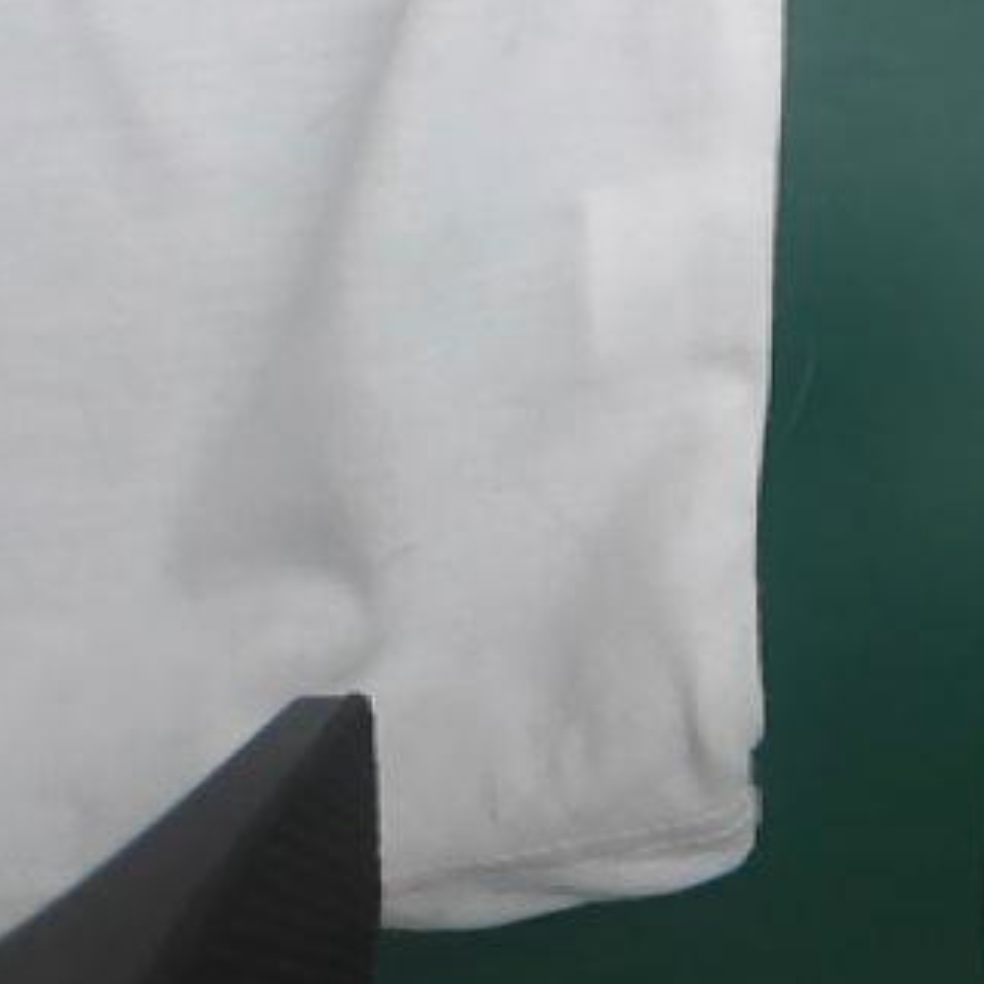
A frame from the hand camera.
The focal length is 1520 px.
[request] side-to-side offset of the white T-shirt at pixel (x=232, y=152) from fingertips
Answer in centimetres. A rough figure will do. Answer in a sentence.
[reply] Lining my fingers up with the white T-shirt at pixel (x=232, y=152) takes a sideways move of 5 centimetres to the left.
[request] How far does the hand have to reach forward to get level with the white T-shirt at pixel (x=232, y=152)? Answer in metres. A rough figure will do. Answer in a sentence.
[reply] Looking down the gripper's axis, the fingertips are behind the white T-shirt at pixel (x=232, y=152) by 0.08 metres.
